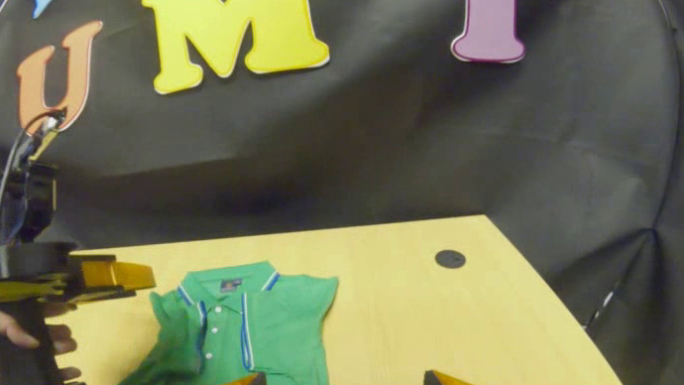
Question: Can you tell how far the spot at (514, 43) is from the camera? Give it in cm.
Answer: 47.2cm

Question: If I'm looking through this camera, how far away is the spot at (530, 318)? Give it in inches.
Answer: 14.0in

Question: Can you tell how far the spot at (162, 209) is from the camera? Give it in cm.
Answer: 62.4cm

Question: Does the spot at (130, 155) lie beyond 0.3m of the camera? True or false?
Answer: true

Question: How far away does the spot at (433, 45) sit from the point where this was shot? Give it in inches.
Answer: 19.3in

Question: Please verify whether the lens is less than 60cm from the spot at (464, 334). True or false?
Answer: true

